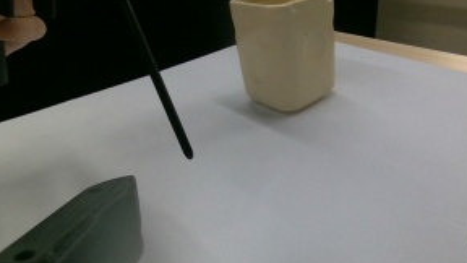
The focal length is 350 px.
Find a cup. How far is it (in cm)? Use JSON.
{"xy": [281, 15], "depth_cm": 30.7}
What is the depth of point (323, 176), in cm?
27.8
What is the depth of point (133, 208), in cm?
8.0
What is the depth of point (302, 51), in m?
0.334
